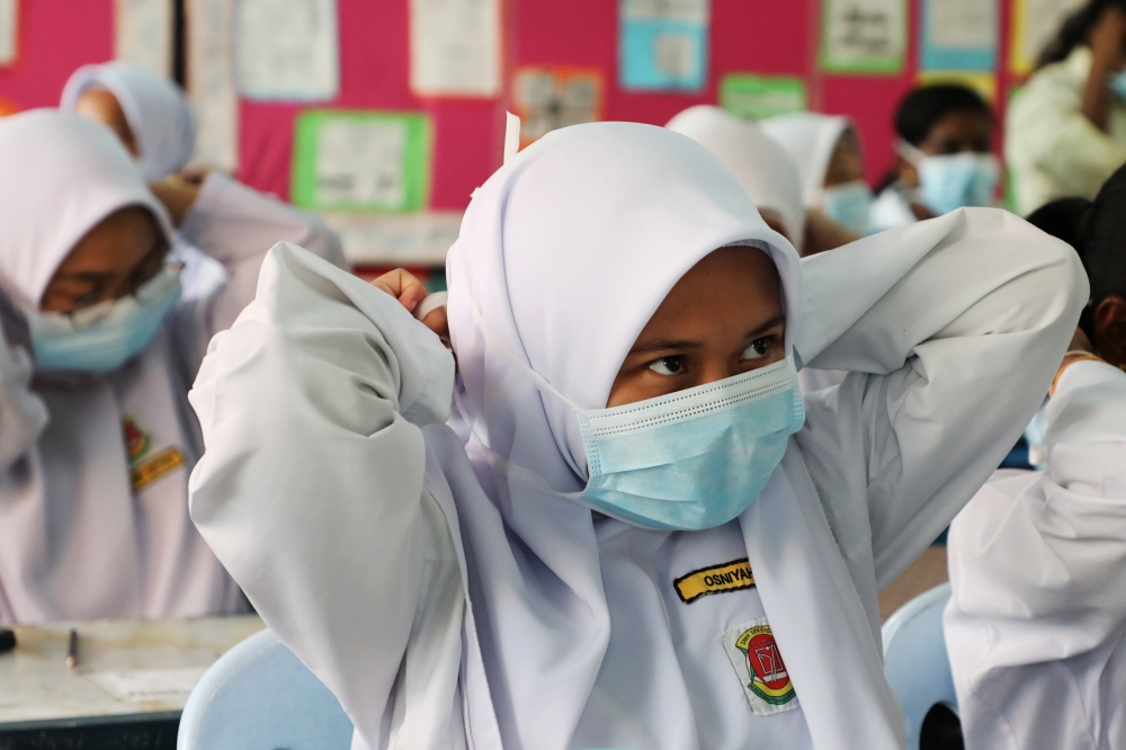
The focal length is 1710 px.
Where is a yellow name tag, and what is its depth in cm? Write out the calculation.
Pixel: (715, 580)
Edge pixels: (677, 589), (750, 571)
Size in the image = sqrt((750 - 677)**2 + (589 - 571)**2) = 75 px
Physical size ~ 5.2 cm
Distance from the camera = focal length * physical size / size in the image = 1710 * 5.2 / 75 = 118.6 cm
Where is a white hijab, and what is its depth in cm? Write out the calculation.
Pixel: (578, 335)
Edge pixels: (542, 141), (816, 744)
Size in the image = sqrt((816 - 542)**2 + (744 - 141)**2) = 662 px
Physical size ~ 44.5 cm
Distance from the camera = focal length * physical size / size in the image = 1710 * 44.5 / 662 = 114.9 cm
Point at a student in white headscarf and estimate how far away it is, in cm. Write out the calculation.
Pixel: (616, 467)
Edge pixels: (204, 535), (1062, 353)
Size in the image = sqrt((1062 - 204)**2 + (535 - 353)**2) = 877 px
Physical size ~ 58.8 cm
Distance from the camera = focal length * physical size / size in the image = 1710 * 58.8 / 877 = 114.6 cm
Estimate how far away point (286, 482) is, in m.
0.988
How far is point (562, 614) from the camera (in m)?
1.140
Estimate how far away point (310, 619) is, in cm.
102.4
